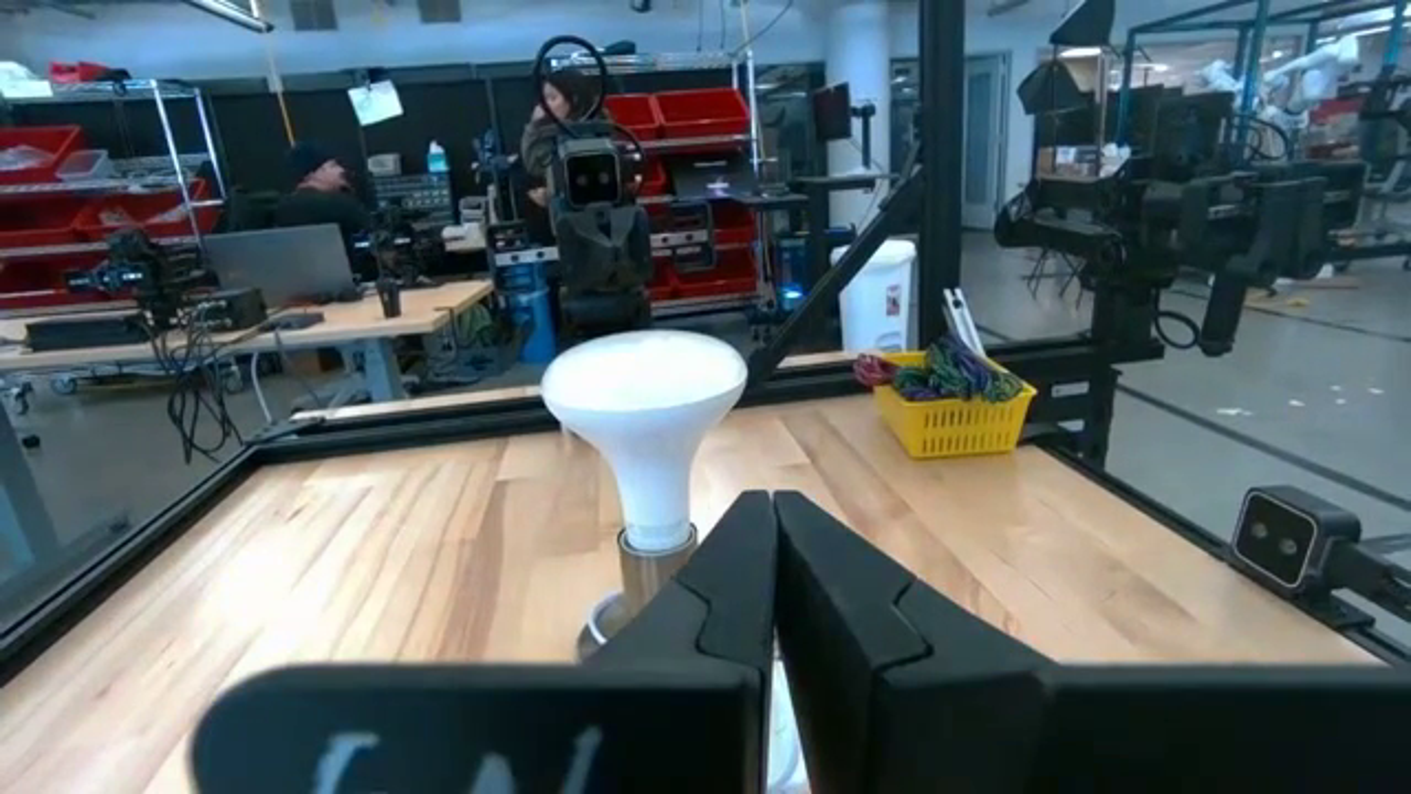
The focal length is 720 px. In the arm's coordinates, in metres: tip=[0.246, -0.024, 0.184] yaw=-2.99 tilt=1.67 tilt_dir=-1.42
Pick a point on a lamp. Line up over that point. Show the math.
Lamp: at (644, 387)
Where the gripper would land: below the image
Gap right in the image ≈ -0.042 m
Gap up in the image ≈ 0.196 m
Image right, in the arm's axes = (cos(yaw), sin(yaw)) = (cos(-2.99), sin(-2.99)) = (-0.989, -0.151)
Image up, in the arm's axes = (-sin(yaw), cos(yaw)) = (0.151, -0.989)
Move = gap right * image right + gap up * image up = -0.042 * (-0.989, -0.151) + 0.196 * (0.151, -0.989) = (0.071, -0.188) m
New position = tip + move = (0.246, -0.024) + (0.071, -0.188) = (0.317, -0.212) m
Distance to move = sqrt(0.071^2 + (-0.188)^2) = 0.201 m
Lined up before moving (within 0.02 m)? 0.201 >= 0.02, so no
